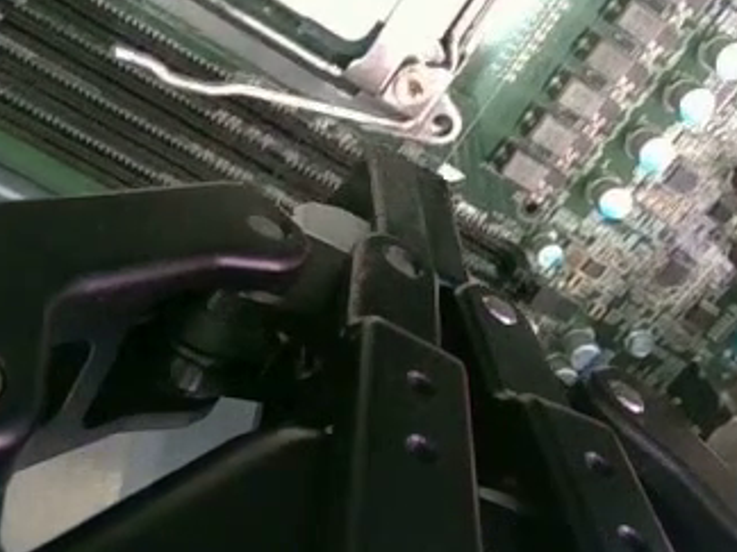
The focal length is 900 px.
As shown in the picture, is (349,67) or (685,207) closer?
(349,67)

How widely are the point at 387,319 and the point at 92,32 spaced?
0.125 meters

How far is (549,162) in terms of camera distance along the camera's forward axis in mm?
220

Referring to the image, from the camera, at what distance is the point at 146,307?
0.316 feet

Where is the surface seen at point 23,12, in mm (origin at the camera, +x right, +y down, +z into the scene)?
(-76, -58, 192)

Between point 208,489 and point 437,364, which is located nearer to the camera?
point 208,489

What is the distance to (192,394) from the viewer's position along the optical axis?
0.107m

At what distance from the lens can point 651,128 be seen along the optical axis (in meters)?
0.218

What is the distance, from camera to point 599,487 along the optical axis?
0.091m

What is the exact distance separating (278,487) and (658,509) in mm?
50

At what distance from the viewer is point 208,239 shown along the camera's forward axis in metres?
0.102

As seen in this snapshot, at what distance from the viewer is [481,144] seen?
218 millimetres

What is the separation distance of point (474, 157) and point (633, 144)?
3.8 centimetres

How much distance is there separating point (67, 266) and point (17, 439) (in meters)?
0.023

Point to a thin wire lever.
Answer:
(269, 101)

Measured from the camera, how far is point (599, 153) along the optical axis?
0.729ft

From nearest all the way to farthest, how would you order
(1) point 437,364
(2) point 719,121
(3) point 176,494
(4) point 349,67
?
(3) point 176,494
(1) point 437,364
(4) point 349,67
(2) point 719,121

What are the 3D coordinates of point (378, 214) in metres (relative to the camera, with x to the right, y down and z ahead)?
(0.001, -0.009, 0.137)
